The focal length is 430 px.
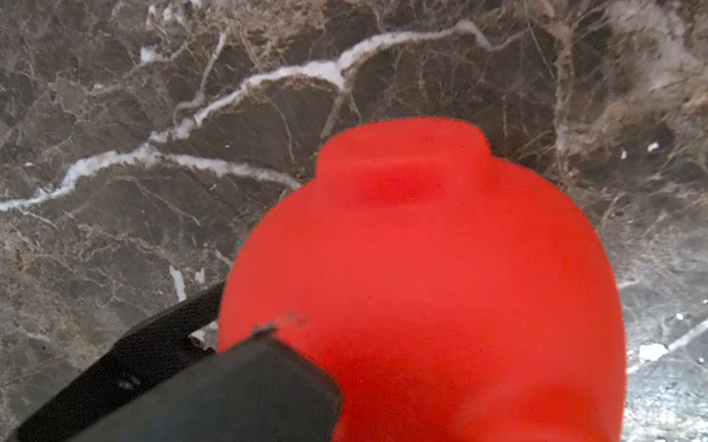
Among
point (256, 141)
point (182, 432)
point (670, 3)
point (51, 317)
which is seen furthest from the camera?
point (51, 317)

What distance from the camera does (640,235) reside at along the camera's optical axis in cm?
13.9

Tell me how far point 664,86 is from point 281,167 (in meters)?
0.148

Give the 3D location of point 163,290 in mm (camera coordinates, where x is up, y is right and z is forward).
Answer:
(-34, -93, 231)

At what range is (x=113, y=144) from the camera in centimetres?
23.0

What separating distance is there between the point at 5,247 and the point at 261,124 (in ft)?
0.584

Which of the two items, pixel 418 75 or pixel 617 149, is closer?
pixel 617 149

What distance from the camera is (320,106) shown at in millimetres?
184

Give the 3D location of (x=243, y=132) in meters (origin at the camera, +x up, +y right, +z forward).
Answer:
(0.034, -0.045, 0.200)

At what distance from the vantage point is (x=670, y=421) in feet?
0.459

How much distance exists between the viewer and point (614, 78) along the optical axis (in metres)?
0.139

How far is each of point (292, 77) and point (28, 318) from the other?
0.690 ft

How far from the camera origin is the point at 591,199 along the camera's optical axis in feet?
0.475

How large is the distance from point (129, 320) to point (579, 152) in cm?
23.1

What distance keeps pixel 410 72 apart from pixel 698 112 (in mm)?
100

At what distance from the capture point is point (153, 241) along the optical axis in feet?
0.751

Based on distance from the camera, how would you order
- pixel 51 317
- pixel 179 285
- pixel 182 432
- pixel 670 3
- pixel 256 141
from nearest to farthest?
1. pixel 182 432
2. pixel 670 3
3. pixel 256 141
4. pixel 179 285
5. pixel 51 317

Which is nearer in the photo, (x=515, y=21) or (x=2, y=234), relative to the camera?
(x=515, y=21)

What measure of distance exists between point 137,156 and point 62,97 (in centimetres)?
4.7

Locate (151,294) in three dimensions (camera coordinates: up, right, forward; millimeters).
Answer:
(-36, -100, 234)

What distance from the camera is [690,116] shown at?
5.13 inches

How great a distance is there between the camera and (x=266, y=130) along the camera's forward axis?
0.642ft
